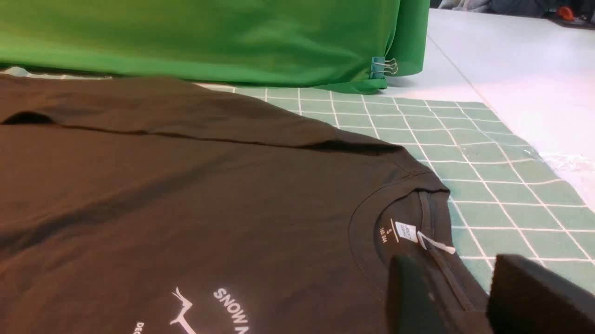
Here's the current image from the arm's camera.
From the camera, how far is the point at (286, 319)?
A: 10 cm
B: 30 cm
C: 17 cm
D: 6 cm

B

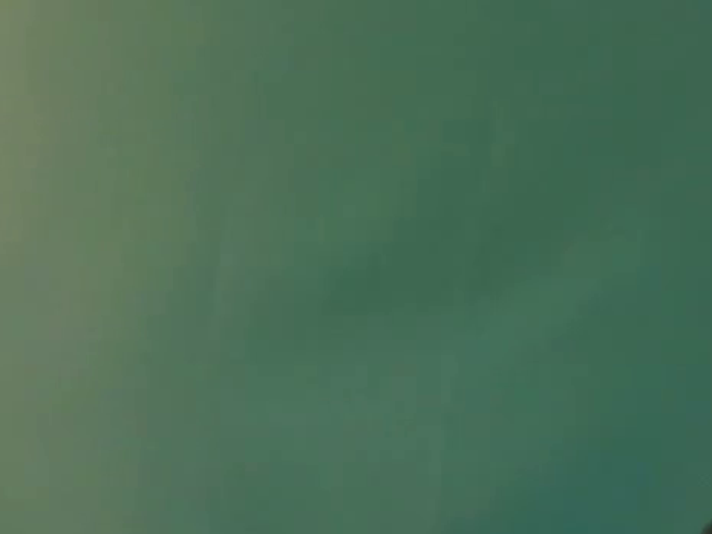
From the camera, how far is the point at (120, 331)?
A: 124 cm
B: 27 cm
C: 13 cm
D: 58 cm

D

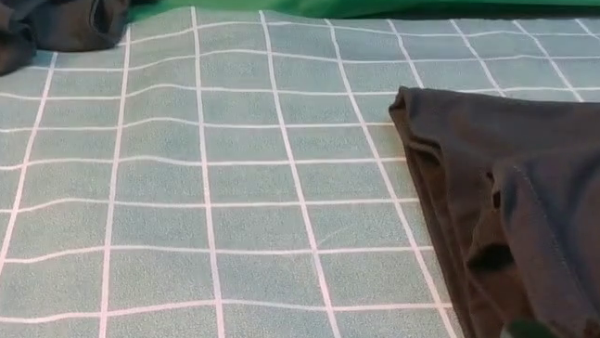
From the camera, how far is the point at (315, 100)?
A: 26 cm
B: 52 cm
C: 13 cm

B

